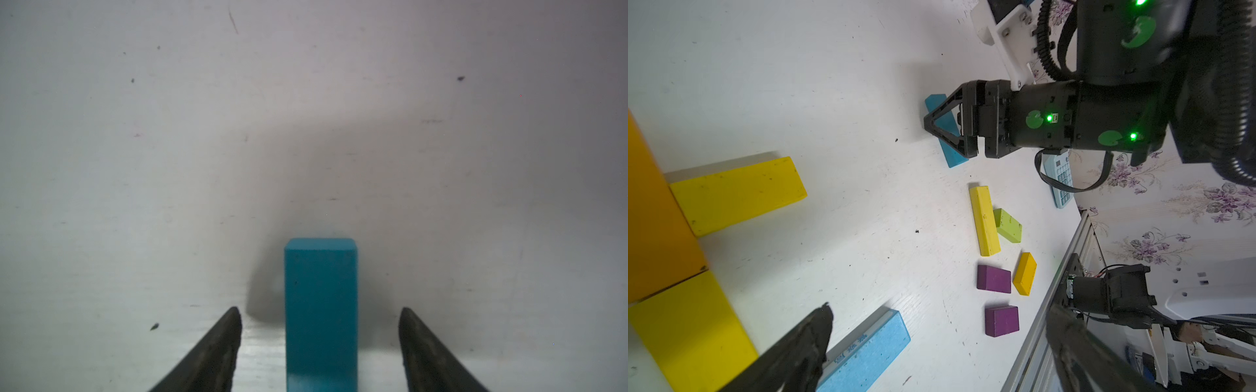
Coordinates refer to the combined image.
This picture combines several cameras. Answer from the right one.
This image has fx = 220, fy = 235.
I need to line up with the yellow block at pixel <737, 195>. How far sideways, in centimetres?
left: 12.4 centimetres
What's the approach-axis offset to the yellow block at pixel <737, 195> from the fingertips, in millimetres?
58 millimetres
